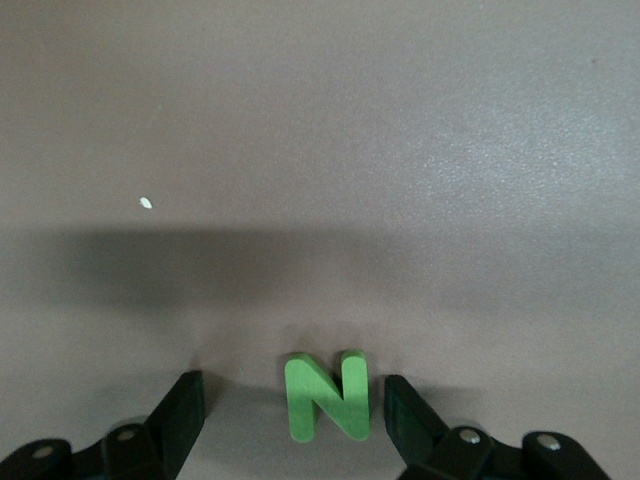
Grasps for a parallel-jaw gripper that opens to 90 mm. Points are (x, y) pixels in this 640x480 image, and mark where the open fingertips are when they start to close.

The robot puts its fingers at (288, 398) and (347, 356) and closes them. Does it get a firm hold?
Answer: No

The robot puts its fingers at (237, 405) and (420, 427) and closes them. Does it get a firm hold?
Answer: Yes

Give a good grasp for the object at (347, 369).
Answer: [[262, 393], [396, 394]]

